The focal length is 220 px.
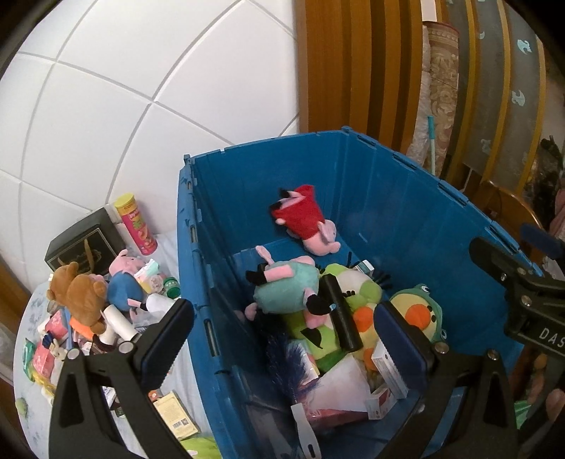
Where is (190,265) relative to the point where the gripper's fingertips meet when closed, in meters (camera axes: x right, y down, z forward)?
(-0.083, -0.011, 0.056)

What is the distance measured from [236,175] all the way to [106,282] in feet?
1.494

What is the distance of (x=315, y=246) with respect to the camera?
1.804 feet

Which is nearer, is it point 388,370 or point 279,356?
point 388,370

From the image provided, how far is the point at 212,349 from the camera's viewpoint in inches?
5.11

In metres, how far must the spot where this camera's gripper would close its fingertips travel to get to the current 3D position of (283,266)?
0.168

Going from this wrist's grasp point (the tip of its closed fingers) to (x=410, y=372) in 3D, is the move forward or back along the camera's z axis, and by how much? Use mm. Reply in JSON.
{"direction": "back", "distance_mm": 68}

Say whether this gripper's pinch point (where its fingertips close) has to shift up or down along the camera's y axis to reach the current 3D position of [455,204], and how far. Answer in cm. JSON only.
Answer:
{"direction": "up", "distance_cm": 9.0}

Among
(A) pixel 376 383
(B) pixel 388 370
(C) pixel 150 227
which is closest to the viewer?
(B) pixel 388 370

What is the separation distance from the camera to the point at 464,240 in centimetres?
25.6

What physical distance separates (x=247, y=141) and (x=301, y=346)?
60.1 centimetres

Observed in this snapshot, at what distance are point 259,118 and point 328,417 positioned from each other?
0.748 metres

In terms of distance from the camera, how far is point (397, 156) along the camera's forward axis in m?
0.354

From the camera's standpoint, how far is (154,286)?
1.542 feet

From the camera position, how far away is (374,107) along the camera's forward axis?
562 millimetres

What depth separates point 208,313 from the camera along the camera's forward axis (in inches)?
5.91

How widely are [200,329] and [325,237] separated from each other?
44.2 centimetres

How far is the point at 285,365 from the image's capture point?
30.4cm

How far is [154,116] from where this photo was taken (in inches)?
18.31

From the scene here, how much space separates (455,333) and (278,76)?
2.602 ft

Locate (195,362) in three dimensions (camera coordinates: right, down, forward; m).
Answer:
(-0.061, 0.087, 0.126)

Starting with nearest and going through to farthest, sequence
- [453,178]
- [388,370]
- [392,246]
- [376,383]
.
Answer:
[388,370]
[376,383]
[392,246]
[453,178]

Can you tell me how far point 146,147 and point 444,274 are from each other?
31.33 inches

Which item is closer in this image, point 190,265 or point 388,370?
point 190,265

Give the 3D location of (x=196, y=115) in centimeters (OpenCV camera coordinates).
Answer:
(-24.7, -35.8, 52.1)

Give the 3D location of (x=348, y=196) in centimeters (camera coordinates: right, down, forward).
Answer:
(17.5, -11.2, 54.3)

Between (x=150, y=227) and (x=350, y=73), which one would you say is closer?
(x=350, y=73)
